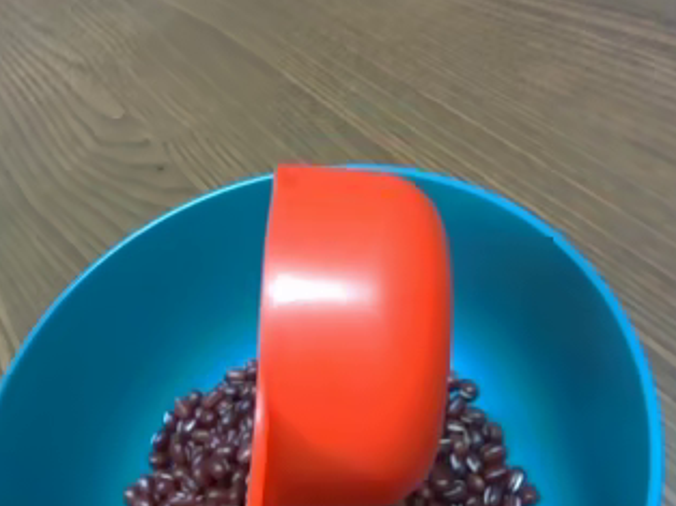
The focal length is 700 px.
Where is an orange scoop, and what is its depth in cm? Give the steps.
Location: (356, 255)
Opposite edges: (258, 394), (442, 408)
Apparent span = sqrt((442 - 258)^2 + (408 - 394)^2) = 185 px
Actual span ≈ 2.9 cm
Depth = focal length * actual span / apparent span = 700 * 2.9 / 185 = 11.0 cm
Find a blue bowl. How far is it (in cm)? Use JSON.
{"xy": [141, 336], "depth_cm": 23.1}
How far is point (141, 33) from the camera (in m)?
0.50
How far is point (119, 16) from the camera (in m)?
0.52
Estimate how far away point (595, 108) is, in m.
0.34
